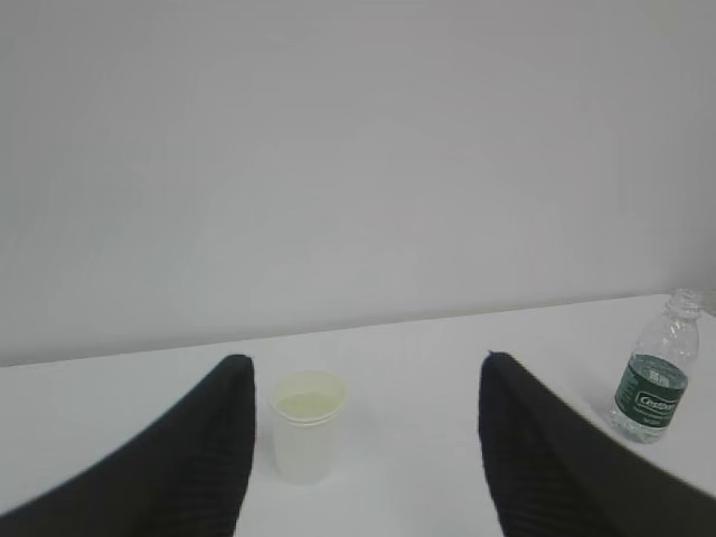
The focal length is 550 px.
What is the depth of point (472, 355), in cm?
73.6
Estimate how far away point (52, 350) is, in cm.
69.4
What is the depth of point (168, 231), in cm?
67.0
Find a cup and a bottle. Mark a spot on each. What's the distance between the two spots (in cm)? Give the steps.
Cup: at (307, 397), depth: about 53.6 cm
Bottle: at (655, 379), depth: about 57.4 cm
Offset in the image plane: about 35.7 cm
Depth offset = 57.4 - 53.6 = 3.8 cm
Distance = sqrt(offset in the image plane^2 + depth offset^2) = sqrt(35.7^2 + 3.8^2) = 35.9 cm
